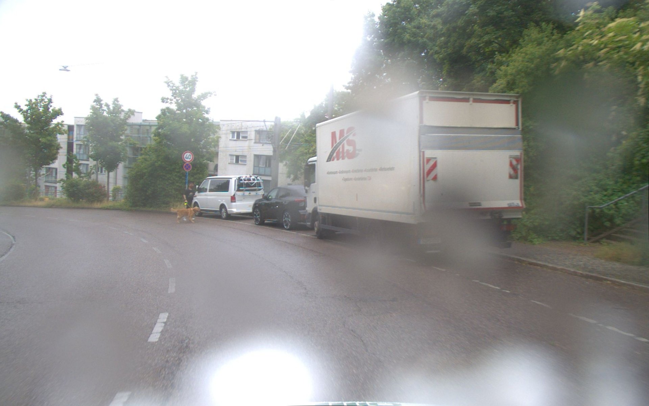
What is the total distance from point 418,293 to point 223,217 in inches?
720

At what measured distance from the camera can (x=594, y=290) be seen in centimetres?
844

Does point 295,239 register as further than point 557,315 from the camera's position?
Yes

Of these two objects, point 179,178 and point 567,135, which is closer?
point 567,135

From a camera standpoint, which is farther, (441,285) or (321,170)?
(321,170)

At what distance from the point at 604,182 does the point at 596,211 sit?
3.09ft

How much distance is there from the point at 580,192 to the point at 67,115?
1490 inches

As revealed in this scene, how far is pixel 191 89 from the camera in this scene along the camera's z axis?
98.7 ft

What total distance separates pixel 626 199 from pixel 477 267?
657 cm

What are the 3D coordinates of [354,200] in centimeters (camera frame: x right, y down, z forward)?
(64, 3, 1397)

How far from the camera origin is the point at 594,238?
14019mm

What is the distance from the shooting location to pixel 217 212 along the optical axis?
26.3m

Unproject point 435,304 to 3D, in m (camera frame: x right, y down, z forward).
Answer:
(1.46, 1.38, 7.54)

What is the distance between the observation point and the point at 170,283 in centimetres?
947

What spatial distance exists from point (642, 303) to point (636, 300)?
9cm

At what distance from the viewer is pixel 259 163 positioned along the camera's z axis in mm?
65158

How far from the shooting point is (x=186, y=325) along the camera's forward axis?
21.2 ft

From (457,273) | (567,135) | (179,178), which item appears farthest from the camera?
(179,178)

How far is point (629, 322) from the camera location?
6.47 meters

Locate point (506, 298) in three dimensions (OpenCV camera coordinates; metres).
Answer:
(2.54, 1.36, 7.86)

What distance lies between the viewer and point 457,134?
11.1m

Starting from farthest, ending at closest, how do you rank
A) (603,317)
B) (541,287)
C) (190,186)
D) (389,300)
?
(190,186) > (541,287) > (389,300) > (603,317)

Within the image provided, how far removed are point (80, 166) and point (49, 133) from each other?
36.9m
